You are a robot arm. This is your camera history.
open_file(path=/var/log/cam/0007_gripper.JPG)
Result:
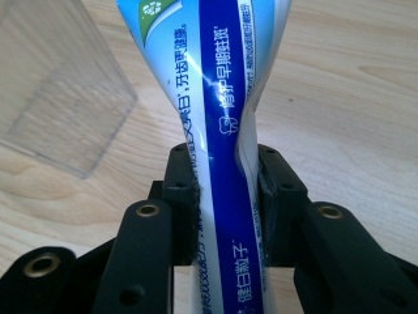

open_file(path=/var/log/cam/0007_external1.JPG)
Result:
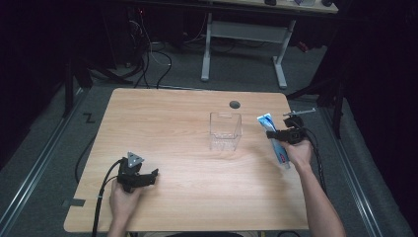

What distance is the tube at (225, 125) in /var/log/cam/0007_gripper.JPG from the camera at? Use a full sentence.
From the lens, the tube at (225, 125) in /var/log/cam/0007_gripper.JPG is about 7.8cm away.
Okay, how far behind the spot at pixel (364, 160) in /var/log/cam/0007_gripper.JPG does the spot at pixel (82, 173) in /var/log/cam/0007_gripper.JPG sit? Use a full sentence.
The camera's distance to the spot at pixel (82, 173) in /var/log/cam/0007_gripper.JPG is greater than its distance to the spot at pixel (364, 160) in /var/log/cam/0007_gripper.JPG by 3.3cm.
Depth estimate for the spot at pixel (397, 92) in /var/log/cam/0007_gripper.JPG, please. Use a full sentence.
The image puts the spot at pixel (397, 92) in /var/log/cam/0007_gripper.JPG at a depth of 18.7cm.
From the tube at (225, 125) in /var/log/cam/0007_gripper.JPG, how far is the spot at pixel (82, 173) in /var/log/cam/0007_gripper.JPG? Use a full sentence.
From the tube at (225, 125) in /var/log/cam/0007_gripper.JPG to the spot at pixel (82, 173) in /var/log/cam/0007_gripper.JPG it is 16.4cm.
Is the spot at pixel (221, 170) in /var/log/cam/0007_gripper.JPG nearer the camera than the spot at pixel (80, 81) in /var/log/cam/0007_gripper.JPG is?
yes
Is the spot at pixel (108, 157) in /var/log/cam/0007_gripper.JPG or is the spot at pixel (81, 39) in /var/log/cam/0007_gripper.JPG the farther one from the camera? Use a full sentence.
Comparing the spot at pixel (81, 39) in /var/log/cam/0007_gripper.JPG and the spot at pixel (108, 157) in /var/log/cam/0007_gripper.JPG, the more distant object is the spot at pixel (108, 157) in /var/log/cam/0007_gripper.JPG.
